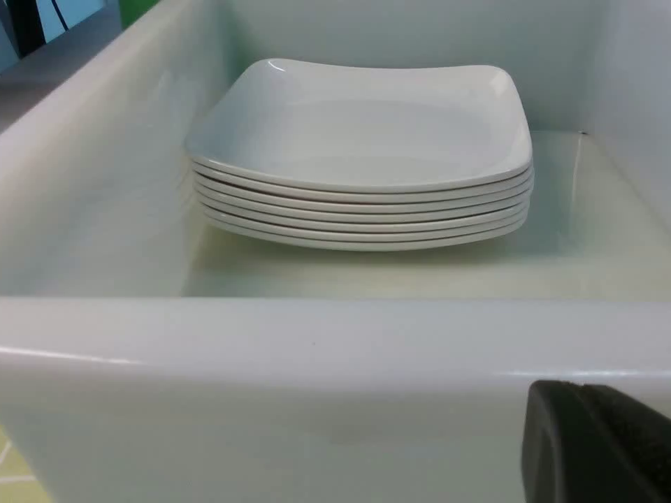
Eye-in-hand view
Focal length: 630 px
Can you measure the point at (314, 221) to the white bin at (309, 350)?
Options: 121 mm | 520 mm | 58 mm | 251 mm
251 mm
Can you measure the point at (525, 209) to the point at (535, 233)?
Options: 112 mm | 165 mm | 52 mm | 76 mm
52 mm
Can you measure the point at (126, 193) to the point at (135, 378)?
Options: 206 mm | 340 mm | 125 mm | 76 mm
206 mm
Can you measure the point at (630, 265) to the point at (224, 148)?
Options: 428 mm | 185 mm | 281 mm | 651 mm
281 mm
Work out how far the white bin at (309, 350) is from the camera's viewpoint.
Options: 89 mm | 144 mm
144 mm
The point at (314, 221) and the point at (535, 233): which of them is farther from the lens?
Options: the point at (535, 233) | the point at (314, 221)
the point at (535, 233)
